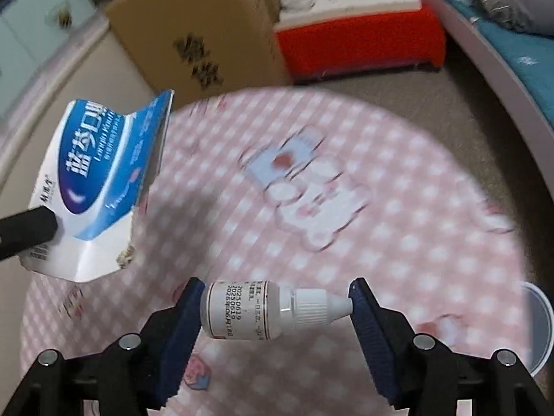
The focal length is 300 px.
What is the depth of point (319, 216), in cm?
24.3
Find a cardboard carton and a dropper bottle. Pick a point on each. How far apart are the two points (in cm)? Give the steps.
Cardboard carton: at (204, 36), depth: about 81.0 cm
Dropper bottle: at (271, 309), depth: about 10.7 cm
Gap across the image: about 62.7 cm
Depth gap = 81.0 - 10.7 = 70.3 cm
Straight-line distance = sqrt(gap across the image^2 + depth gap^2) = sqrt(62.7^2 + 70.3^2) = 94.2 cm
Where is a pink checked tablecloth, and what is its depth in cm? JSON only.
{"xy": [397, 249], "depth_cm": 21.0}
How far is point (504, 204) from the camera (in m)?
0.849
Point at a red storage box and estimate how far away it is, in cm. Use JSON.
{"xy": [363, 41], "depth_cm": 114.7}
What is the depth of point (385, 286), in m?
0.199
